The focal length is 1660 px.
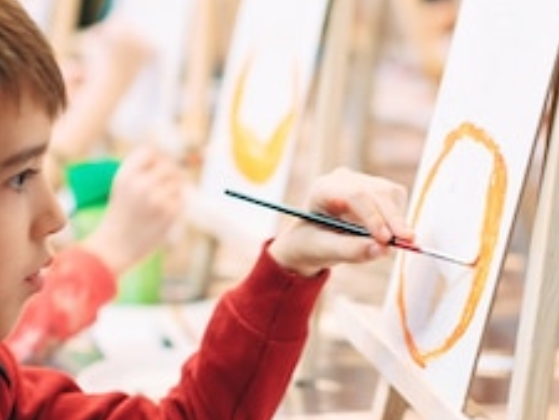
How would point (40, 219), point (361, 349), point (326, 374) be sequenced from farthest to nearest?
1. point (326, 374)
2. point (361, 349)
3. point (40, 219)

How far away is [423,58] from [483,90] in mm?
1208

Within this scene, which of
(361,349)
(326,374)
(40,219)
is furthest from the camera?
(326,374)

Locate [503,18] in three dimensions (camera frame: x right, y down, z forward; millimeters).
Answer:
(167, -143, 1250)

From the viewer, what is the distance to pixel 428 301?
130cm

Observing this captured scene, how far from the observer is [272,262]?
1.35m

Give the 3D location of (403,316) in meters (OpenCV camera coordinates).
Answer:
(0.10, 0.09, 1.34)

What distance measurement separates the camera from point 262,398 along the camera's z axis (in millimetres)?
1369

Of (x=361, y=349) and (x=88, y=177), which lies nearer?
(x=361, y=349)

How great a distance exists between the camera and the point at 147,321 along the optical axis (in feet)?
6.50

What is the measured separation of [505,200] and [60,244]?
36.1 inches

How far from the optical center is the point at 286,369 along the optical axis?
4.50 feet

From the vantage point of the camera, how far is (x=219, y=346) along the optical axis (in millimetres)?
1371

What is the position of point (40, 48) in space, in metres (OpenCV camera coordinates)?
(-0.16, -0.11, 1.14)

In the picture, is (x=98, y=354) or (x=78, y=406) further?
(x=98, y=354)

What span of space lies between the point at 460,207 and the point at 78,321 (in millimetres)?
613

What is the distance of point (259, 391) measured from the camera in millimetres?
1367

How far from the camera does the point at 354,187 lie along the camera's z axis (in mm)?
1321

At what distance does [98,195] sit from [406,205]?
2.23 ft

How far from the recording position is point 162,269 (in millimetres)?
2180

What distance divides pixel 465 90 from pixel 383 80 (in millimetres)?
2064

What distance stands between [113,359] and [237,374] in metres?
0.47

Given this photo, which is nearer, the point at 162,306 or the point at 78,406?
the point at 78,406
